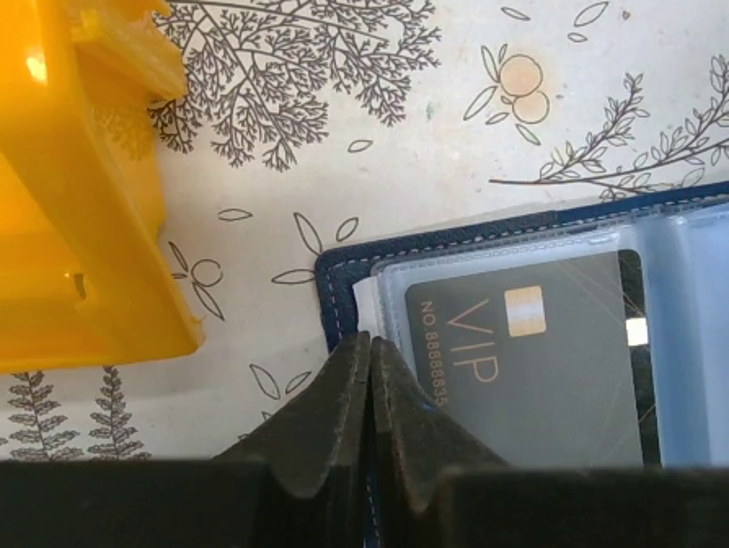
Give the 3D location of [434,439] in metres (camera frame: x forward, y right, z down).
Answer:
(0.086, 0.009, 0.022)

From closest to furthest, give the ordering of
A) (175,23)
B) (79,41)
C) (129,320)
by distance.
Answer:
1. (79,41)
2. (129,320)
3. (175,23)

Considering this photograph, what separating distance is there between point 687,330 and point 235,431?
0.357 feet

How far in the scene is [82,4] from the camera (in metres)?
0.077

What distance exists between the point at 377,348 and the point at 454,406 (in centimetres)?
2.8

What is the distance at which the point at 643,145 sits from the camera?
0.152m

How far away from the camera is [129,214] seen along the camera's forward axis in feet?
0.292

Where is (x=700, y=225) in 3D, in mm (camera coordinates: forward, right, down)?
(143, 76, -11)

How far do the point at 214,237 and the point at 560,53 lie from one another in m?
0.091

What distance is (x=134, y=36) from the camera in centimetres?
9.6

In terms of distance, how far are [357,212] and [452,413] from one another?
0.051 meters

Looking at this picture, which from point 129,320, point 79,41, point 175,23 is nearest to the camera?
point 79,41

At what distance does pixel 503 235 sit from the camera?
0.150 m

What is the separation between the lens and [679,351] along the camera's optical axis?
14.6cm

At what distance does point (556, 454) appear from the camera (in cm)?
14.8

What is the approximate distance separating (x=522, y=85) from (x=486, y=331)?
5.8 centimetres

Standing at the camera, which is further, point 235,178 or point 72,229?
point 235,178

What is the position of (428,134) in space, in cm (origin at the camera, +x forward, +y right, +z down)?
(14.9, 1.5, -3.2)

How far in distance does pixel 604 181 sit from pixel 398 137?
0.051 m

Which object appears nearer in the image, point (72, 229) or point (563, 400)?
point (72, 229)

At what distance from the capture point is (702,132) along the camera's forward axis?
15.2cm

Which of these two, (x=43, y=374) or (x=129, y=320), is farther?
(x=43, y=374)

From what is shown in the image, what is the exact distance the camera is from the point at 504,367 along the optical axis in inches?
5.74
